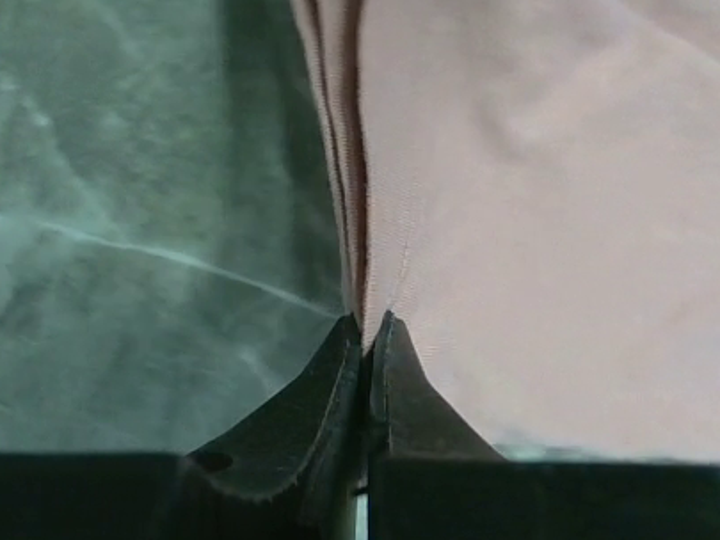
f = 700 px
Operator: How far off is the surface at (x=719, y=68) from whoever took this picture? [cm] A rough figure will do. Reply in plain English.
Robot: From where the picture was taken, the surface at (x=719, y=68) is about 20 centimetres away.
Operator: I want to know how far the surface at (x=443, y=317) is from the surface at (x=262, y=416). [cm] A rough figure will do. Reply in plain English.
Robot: The distance from the surface at (x=443, y=317) to the surface at (x=262, y=416) is 11 centimetres.
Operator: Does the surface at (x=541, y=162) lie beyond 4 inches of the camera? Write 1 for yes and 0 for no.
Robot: 1
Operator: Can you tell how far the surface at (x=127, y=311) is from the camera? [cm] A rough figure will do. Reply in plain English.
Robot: The range from the camera to the surface at (x=127, y=311) is 17 centimetres.
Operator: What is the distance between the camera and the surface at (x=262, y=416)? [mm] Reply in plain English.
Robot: The distance from the camera to the surface at (x=262, y=416) is 94 millimetres.
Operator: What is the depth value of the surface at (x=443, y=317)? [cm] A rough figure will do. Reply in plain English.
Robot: The distance between the lens and the surface at (x=443, y=317) is 19 centimetres.
